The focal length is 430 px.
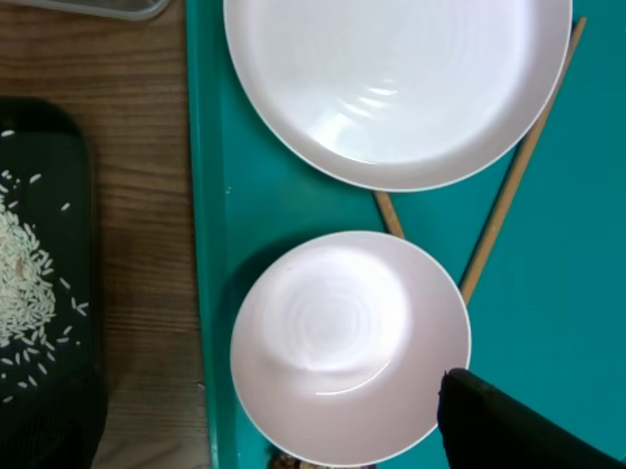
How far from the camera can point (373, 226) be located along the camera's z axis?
25.5 centimetres

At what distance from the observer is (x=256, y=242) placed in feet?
0.792

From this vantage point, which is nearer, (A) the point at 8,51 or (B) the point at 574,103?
(A) the point at 8,51

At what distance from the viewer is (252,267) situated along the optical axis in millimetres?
242

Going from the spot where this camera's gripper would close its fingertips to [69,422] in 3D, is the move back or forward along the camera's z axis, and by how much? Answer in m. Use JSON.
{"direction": "back", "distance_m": 0.020}

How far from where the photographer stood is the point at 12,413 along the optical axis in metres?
0.063

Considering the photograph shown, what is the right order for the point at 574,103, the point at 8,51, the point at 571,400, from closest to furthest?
the point at 8,51
the point at 574,103
the point at 571,400

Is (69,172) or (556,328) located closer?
(69,172)

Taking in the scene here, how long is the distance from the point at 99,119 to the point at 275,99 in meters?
0.096

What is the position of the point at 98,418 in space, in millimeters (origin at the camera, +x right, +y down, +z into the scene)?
(-47, 41, 89)

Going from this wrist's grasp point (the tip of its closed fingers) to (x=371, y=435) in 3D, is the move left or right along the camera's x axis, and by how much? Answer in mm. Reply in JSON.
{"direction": "right", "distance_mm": 41}

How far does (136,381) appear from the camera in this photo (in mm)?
237

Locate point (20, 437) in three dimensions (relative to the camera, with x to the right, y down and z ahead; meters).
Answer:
(-0.045, 0.031, 0.061)

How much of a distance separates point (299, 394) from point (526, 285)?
158 mm

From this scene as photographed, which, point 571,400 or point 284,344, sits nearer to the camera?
point 284,344

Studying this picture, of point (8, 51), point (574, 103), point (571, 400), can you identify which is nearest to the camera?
point (8, 51)

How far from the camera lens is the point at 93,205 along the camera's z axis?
0.724 feet

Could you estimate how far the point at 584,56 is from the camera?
0.887 ft

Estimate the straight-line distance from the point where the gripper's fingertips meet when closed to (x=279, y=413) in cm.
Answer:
14.4

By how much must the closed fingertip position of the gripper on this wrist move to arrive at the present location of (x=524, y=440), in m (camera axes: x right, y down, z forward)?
(0.042, -0.002, -0.027)

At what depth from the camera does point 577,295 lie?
0.288 metres

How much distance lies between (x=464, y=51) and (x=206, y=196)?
0.168 meters

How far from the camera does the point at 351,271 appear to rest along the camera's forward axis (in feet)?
0.798

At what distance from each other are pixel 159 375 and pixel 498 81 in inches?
10.28

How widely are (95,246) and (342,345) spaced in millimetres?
151

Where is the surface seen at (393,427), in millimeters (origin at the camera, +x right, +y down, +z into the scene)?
(43, 106, 235)

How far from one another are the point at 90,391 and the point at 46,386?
183 mm
